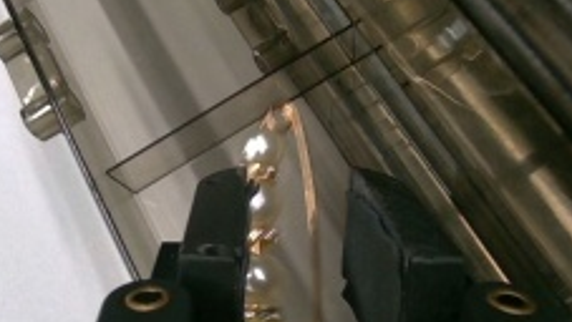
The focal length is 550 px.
- farther from camera (the spot at pixel (502, 320) vs the spot at pixel (64, 157)): the spot at pixel (64, 157)
- farther from camera (the spot at pixel (255, 33) vs the spot at pixel (253, 303)): the spot at pixel (255, 33)
- farther from camera (the spot at pixel (89, 310) vs the spot at pixel (409, 295)): the spot at pixel (89, 310)
- the spot at pixel (346, 157) z-depth: 0.169 meters
- the spot at pixel (89, 310)–the spot at pixel (502, 320) distance: 0.131 meters
- est. distance the spot at pixel (64, 157) to the spot at pixel (253, 303): 0.081 meters
